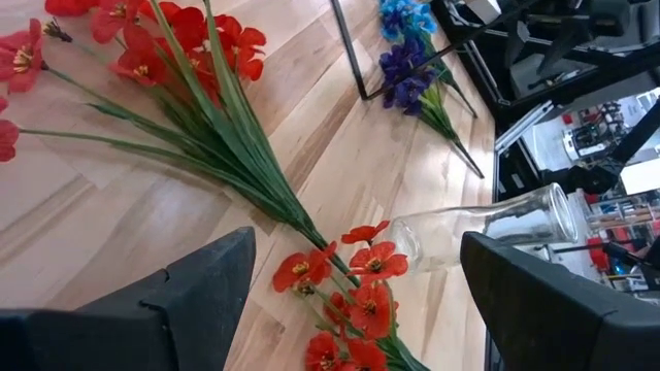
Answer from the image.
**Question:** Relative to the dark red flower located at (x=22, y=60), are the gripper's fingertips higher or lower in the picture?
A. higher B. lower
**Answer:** B.

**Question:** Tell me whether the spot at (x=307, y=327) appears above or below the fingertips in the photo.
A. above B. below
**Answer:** B.

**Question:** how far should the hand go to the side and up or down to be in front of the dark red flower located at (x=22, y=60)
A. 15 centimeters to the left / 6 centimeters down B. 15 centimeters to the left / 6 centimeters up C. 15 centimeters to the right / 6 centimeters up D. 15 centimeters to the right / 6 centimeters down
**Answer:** B.

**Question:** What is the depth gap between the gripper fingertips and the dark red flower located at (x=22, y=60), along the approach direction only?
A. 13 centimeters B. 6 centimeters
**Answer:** B.

